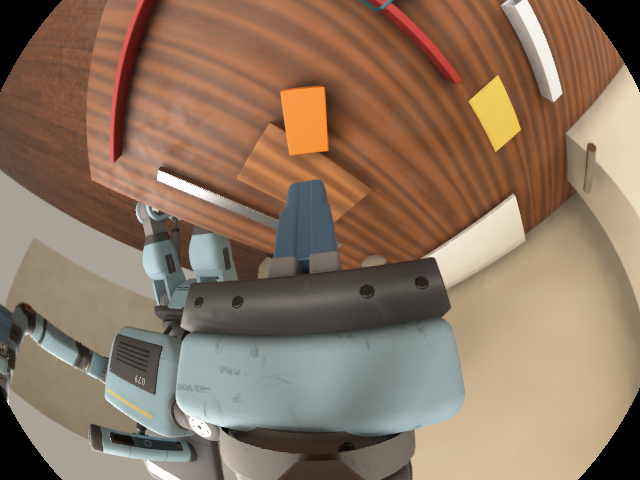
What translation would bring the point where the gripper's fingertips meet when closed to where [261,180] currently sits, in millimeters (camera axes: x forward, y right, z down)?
(97, -61, -45)

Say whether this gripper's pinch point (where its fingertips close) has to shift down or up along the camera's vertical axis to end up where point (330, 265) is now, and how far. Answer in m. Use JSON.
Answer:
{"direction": "down", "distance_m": 0.031}

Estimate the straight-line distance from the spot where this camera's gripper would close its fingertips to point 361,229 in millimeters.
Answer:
193

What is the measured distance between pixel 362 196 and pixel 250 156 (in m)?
0.138

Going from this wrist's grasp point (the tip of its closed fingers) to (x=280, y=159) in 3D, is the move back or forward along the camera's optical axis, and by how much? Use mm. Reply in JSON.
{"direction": "forward", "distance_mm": 78}

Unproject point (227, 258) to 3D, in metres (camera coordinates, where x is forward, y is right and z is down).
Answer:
(0.753, -0.351, 0.070)

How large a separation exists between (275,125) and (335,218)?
0.471 feet

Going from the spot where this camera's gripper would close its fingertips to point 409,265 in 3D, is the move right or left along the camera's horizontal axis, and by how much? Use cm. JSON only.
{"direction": "right", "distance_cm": 3.4}

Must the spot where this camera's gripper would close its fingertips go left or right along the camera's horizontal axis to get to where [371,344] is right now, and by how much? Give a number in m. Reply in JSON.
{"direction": "right", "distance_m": 0.019}

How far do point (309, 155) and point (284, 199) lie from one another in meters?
0.067

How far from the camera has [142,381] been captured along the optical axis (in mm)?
349

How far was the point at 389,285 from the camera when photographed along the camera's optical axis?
6.2cm

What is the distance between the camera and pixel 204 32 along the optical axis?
99mm

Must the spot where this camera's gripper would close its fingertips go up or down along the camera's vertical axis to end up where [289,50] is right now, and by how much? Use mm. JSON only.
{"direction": "up", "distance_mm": 137}

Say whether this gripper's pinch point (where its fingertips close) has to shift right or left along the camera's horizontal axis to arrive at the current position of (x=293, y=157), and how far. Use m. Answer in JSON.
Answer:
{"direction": "left", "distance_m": 0.022}

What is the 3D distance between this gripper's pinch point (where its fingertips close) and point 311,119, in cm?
8.6

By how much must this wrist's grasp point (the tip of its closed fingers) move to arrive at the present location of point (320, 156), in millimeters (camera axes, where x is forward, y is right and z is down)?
(77, 6, -64)

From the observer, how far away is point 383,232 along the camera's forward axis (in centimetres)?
31.8

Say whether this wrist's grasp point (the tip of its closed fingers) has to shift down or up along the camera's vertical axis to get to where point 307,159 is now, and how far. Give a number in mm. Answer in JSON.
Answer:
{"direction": "up", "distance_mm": 62}

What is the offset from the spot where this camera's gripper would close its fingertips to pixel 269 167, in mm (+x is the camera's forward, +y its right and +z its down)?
(84, -49, -56)
